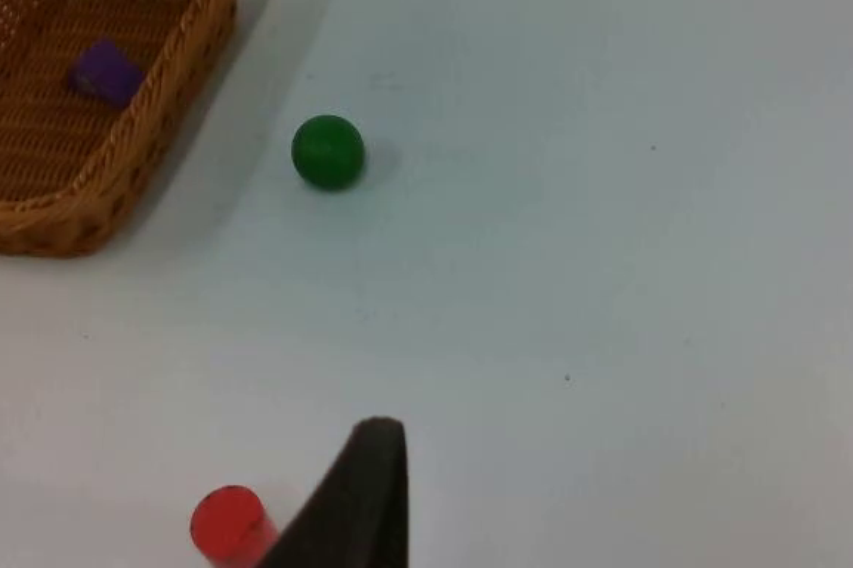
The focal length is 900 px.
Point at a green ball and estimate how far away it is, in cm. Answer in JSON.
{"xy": [328, 151], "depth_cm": 52.4}
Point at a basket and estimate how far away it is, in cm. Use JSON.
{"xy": [197, 37], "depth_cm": 57.6}
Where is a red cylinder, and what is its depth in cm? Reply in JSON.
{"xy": [229, 524], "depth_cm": 35.7}
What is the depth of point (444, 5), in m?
0.659
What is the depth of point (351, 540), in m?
0.081
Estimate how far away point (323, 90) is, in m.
0.611
